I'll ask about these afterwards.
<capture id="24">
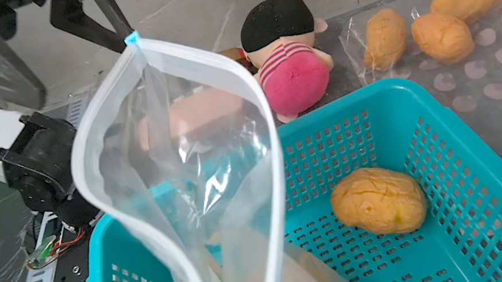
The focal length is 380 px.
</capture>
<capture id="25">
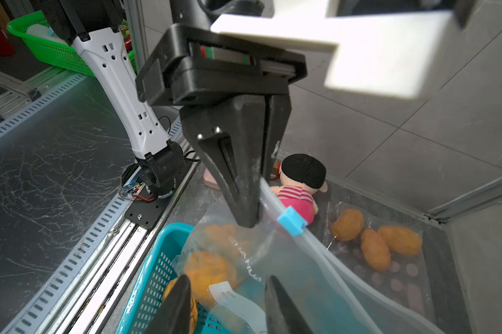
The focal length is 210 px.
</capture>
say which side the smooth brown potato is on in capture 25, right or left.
right
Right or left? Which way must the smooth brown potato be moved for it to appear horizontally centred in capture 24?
left
